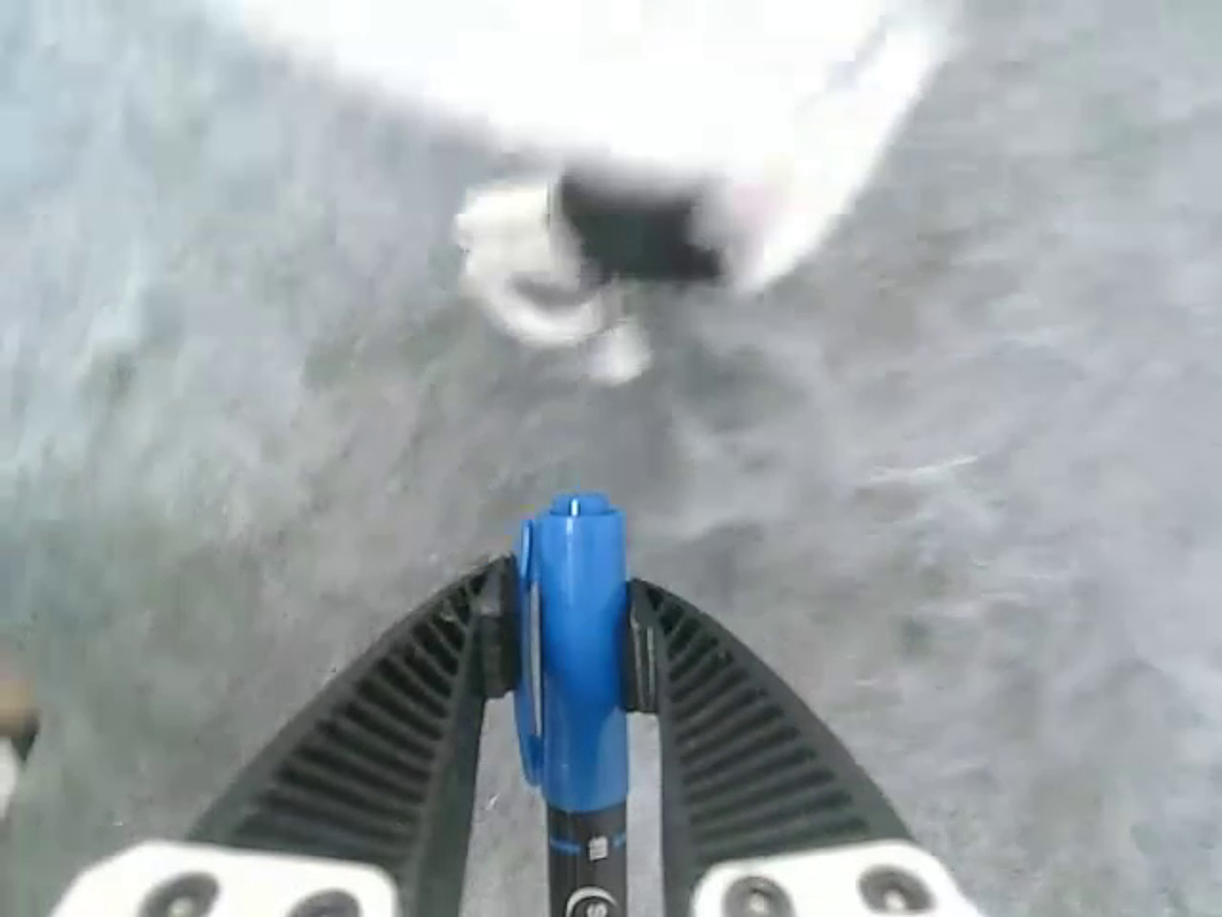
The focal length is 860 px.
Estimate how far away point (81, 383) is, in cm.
20.0
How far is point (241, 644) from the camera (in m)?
0.204
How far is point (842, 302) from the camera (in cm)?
21.2
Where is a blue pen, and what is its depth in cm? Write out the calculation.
Pixel: (569, 553)
Opposite edges: (516, 704), (623, 704)
Size in the image = 623 - 516 = 107 px
True size: about 1.5 cm
Depth = focal length * true size / size in the image = 860 * 1.5 / 107 = 12.1 cm
